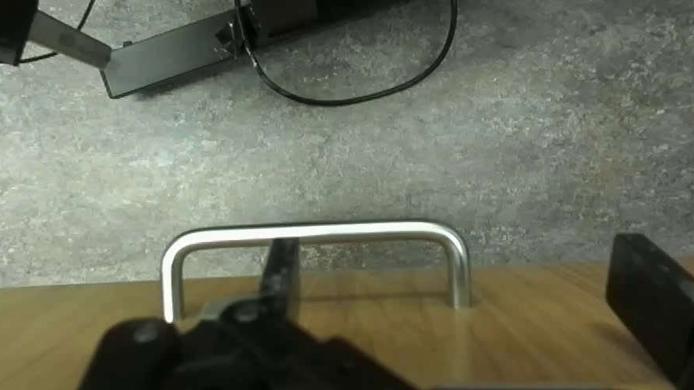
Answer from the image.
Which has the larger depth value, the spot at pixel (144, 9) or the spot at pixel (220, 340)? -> the spot at pixel (144, 9)
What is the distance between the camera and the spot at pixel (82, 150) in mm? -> 976 mm
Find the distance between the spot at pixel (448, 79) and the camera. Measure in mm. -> 945 mm
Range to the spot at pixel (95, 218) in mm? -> 985 mm
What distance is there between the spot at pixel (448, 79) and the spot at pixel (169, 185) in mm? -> 500 mm
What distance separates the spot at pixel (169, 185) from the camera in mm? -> 975 mm
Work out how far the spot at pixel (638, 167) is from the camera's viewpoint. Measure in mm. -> 950 mm
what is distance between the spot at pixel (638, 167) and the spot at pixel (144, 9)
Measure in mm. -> 851 mm
